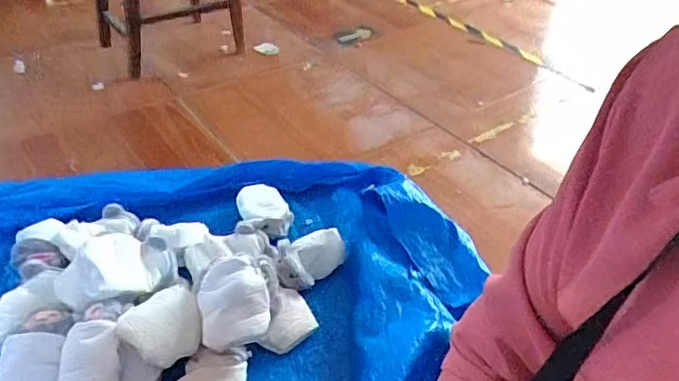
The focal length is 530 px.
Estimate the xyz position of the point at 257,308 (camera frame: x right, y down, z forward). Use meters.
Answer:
(-0.141, 0.205, 0.919)

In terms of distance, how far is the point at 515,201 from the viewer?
137.5 cm

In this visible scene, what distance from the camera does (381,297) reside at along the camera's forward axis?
39.53 inches

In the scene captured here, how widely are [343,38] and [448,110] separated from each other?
0.484 metres

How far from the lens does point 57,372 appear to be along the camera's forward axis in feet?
2.919

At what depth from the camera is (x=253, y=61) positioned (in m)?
1.821

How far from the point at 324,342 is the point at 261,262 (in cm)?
19.2

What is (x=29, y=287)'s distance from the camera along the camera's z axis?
0.989 metres

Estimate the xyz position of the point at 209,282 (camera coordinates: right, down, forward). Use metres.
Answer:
(-0.224, 0.159, 0.919)

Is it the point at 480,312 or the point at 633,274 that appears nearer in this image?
the point at 633,274

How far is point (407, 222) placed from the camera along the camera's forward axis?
1188mm

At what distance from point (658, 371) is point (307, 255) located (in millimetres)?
907

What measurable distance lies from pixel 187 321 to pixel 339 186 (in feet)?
1.670

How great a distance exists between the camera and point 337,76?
71.00 inches

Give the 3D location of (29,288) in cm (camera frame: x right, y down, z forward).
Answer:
(-57.7, 18.3, 98.9)

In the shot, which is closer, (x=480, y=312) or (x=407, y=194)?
(x=480, y=312)

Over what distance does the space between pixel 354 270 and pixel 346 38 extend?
1.075 m

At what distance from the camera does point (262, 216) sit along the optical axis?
1.161 m

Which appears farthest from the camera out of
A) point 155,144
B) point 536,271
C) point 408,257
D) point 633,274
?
point 155,144

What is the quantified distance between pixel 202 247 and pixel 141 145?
1.598 ft

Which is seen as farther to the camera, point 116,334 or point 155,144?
point 155,144

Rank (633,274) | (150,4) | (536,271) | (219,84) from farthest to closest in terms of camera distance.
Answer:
(219,84)
(150,4)
(536,271)
(633,274)

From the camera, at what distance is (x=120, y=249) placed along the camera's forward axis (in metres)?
1.011
